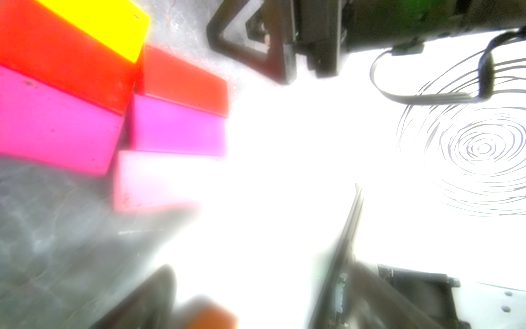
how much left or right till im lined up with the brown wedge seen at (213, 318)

For the brown wedge seen at (213, 318): 32 mm to the left.

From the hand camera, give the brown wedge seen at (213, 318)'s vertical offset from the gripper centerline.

You need 52 mm down.

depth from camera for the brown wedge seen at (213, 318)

The brown wedge seen at (213, 318) sits about 123 mm away.

